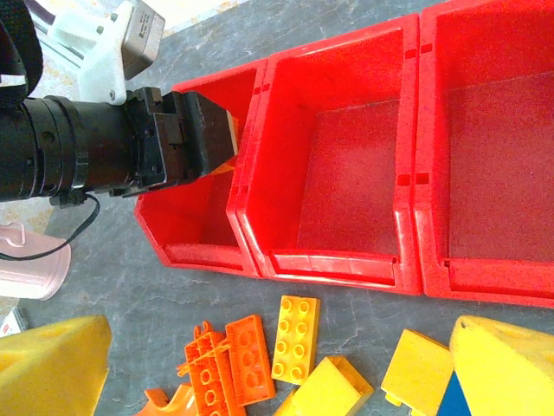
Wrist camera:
How far is the yellow eight-stud brick at (296, 338) from the end of the gripper fingers? No need to be exact. Reply in plain English.
The Euclidean distance from the gripper fingertips to the yellow eight-stud brick at (296, 338) is 18 cm.
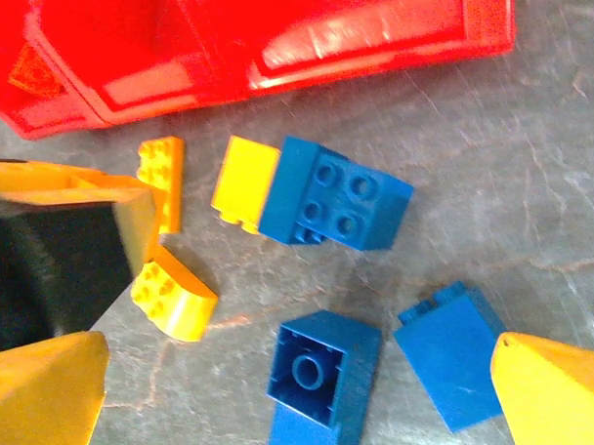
How far is the blue upturned brick at (320, 372) from the end of the gripper fingers? No need to be exact. Reply in plain English.
The Euclidean distance from the gripper fingertips to the blue upturned brick at (320, 372) is 6 cm.
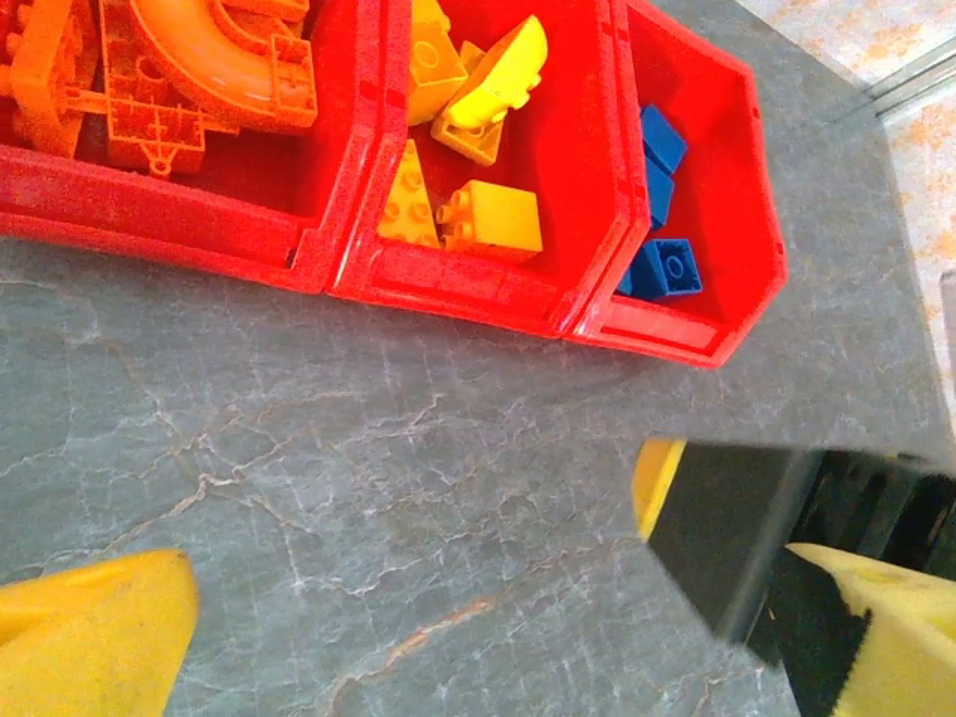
How far is the orange bricks at (165, 67) from the end of the gripper fingers? No need to be exact. Reply in plain English.
The Euclidean distance from the gripper fingertips to the orange bricks at (165, 67) is 22 cm.
